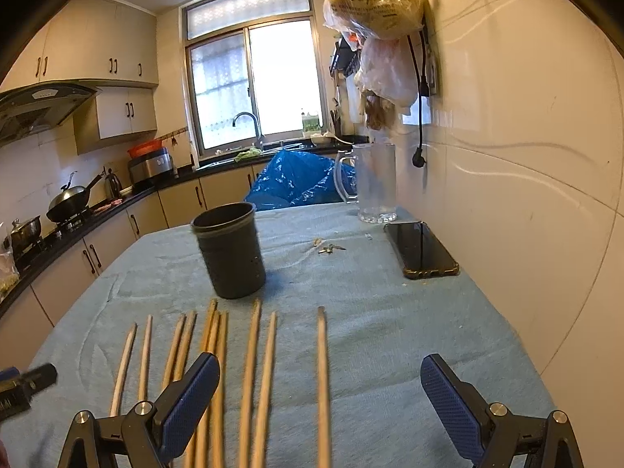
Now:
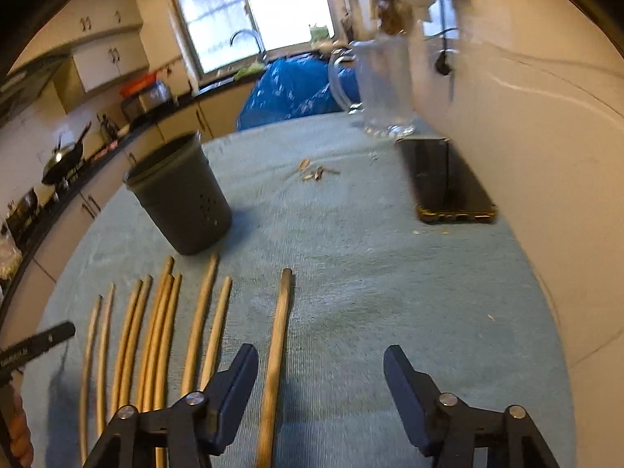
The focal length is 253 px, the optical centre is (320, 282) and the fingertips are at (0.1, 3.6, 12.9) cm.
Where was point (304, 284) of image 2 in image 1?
[336, 316]
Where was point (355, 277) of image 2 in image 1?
[371, 311]
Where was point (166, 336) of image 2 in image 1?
[221, 353]
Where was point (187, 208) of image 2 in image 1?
[243, 260]
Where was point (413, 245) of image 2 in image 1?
[405, 291]
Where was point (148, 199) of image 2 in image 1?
[209, 246]
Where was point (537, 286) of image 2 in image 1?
[492, 307]
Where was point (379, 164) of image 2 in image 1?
[374, 242]
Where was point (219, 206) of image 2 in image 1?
[261, 264]
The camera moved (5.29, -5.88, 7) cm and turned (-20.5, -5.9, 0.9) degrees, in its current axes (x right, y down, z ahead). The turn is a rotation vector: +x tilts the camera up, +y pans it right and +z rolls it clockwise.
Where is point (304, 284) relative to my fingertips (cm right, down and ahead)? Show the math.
In image 1: (336, 316)
Lens distortion: small
Without the rotation = (336, 316) rotated by (20.5, 5.9, -0.9) degrees = (363, 224)
Disparity in y = 224 - 284 = -60 px
Pixels from centre = 224 - 282 = -58 px
Depth = (focal length * move down - pixels from centre * move ahead) / disparity = (253 * (-5.88) - (-58) * 7) / (-60) = (-1487.64 - (-406)) / (-60) = -1081.64 / (-60) = 18.0 cm
Right of the camera = (x - centre x) * depth / focal length = (304 - 320) * 18.0 / 253 = -1.1 cm
Down from the camera = (y - centre y) * depth / focal length = (284 - 282) * 18.0 / 253 = 0.1 cm
From the fingertips = (right, down, depth) - fingertips = (-1.1, 0.1, 18.0) - (0.1, 3.6, 12.9) = (-1.2, -3.5, 5.1) cm
If I closed now, would that point be between the fingertips? no
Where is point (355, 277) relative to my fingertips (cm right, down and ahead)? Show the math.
In image 1: (371, 311)
Lens distortion: small
Without the rotation = (371, 311) rotated by (20.5, 5.9, -0.9) degrees = (400, 217)
Disparity in y = 217 - 277 = -60 px
Pixels from centre = 217 - 282 = -65 px
Depth = (focal length * move down - pixels from centre * move ahead) / disparity = (253 * (-5.88) - (-65) * 7) / (-60) = (-1487.64 - (-455)) / (-60) = -1032.64 / (-60) = 17.2 cm
Right of the camera = (x - centre x) * depth / focal length = (355 - 320) * 17.2 / 253 = 2.4 cm
Down from the camera = (y - centre y) * depth / focal length = (277 - 282) * 17.2 / 253 = -0.3 cm
From the fingertips = (right, down, depth) - fingertips = (2.4, -0.3, 17.2) - (0.1, 3.6, 12.9) = (2.3, -3.9, 4.3) cm
If I closed now, would that point be between the fingertips? no
